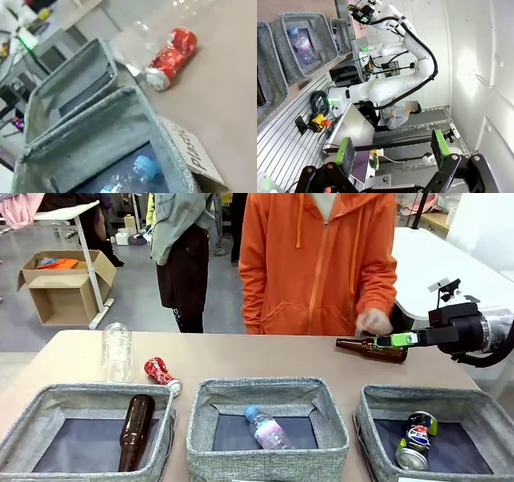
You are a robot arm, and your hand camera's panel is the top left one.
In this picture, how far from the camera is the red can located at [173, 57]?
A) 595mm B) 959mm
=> A) 595mm
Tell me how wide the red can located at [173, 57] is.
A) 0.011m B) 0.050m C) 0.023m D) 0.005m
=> B) 0.050m
